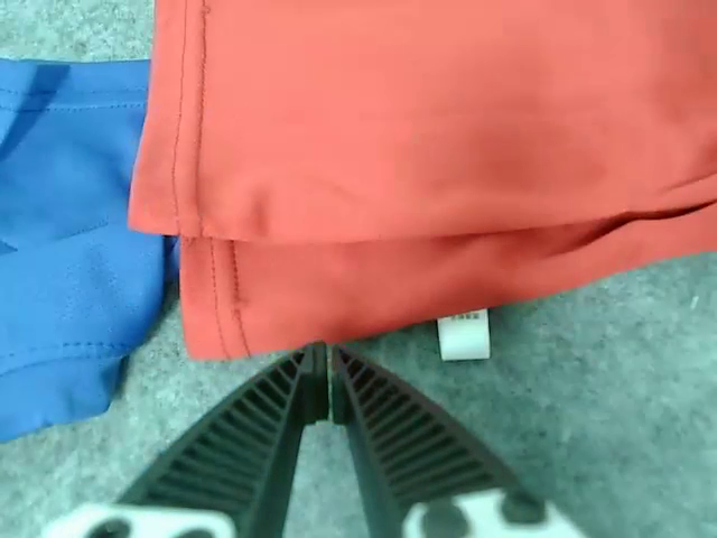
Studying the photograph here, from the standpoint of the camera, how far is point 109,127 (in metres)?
0.188

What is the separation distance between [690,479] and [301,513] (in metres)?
0.108

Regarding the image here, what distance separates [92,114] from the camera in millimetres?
190

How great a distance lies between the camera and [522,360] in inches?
5.98

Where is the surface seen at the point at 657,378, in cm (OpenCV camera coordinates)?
(8.6, 3.1, 14.6)

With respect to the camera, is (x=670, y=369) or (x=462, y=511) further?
(x=670, y=369)

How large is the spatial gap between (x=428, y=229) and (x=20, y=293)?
12.0 centimetres

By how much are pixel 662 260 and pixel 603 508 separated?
0.242ft

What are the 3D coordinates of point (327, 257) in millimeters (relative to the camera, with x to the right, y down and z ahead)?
(-9, -4, 154)

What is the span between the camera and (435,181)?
15.5 centimetres

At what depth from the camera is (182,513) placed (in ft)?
0.242

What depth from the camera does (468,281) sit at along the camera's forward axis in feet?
0.490

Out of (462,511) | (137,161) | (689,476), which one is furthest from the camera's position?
(137,161)

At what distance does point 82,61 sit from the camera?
7.98 inches

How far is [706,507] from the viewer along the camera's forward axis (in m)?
0.136

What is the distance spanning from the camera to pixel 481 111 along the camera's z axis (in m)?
0.162

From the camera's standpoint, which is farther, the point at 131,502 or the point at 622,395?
the point at 622,395

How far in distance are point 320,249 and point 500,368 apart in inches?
2.56

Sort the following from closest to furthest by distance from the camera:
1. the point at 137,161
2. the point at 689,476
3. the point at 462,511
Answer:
the point at 462,511 < the point at 689,476 < the point at 137,161

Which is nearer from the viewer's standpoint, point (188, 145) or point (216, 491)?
point (216, 491)

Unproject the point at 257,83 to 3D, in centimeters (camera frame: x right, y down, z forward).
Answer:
(-3.4, -6.4, 17.3)

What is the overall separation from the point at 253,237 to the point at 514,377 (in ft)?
0.289

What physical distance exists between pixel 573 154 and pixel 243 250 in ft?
0.347
